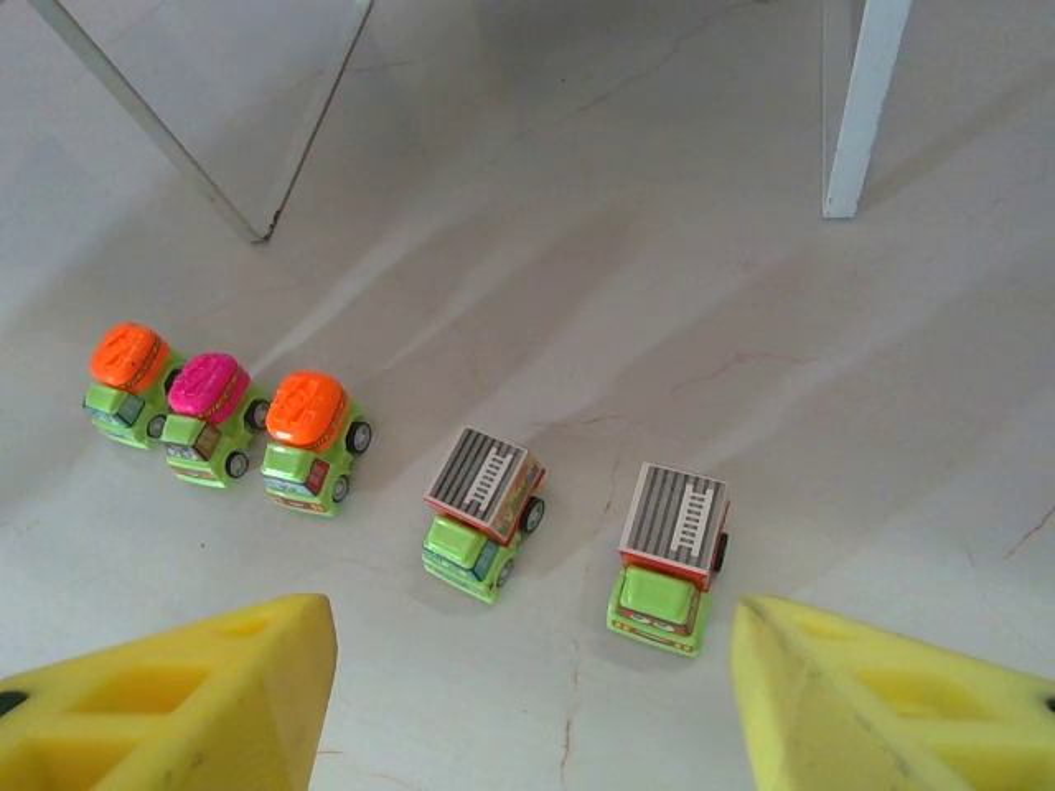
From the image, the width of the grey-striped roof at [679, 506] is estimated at 2.5 cm.
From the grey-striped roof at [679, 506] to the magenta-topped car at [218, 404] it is 18.7 cm.
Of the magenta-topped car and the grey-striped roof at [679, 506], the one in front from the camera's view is the grey-striped roof.
